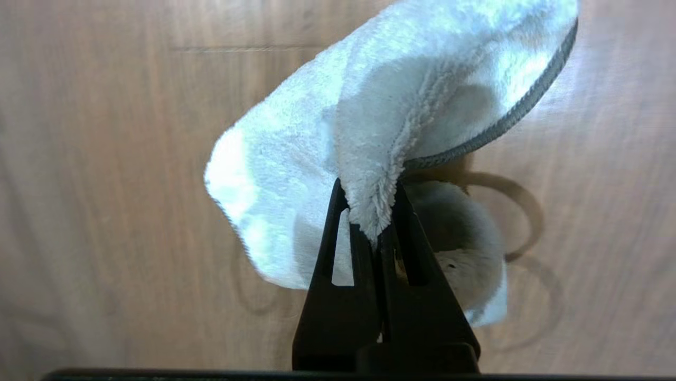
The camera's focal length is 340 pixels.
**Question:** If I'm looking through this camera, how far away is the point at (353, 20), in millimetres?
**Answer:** That's 180 mm.

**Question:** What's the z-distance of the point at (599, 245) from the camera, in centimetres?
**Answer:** It's about 19.2 cm away.

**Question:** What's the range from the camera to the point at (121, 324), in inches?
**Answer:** About 12.5 in from the camera.

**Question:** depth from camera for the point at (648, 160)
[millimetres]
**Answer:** Roughly 172 mm from the viewpoint.

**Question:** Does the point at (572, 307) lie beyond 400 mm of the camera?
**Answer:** No.

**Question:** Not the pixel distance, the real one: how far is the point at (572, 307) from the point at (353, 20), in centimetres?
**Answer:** It comes to 21.5 cm.

